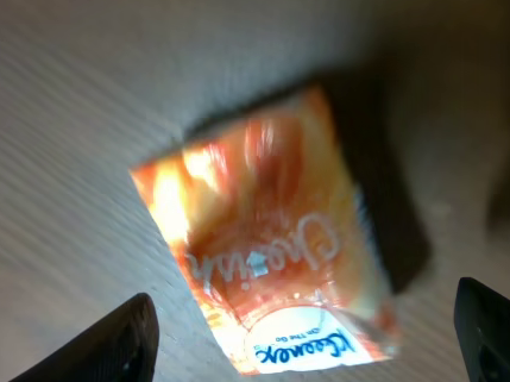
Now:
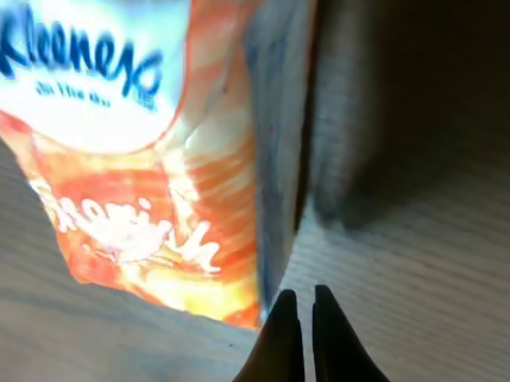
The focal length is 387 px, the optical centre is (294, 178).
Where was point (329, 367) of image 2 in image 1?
on the gripper
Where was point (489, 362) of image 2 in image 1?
out of view
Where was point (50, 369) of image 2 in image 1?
out of view
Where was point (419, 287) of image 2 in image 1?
out of view
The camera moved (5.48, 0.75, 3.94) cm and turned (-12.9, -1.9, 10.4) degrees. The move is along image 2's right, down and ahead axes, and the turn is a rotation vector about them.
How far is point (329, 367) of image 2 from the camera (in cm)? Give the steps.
Match in image 1: it moves with the camera, so can't triangulate
Depth ≈ 6.0 cm
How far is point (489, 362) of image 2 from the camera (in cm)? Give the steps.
Match in image 1: out of view, so can't triangulate
Depth ≈ 12.3 cm
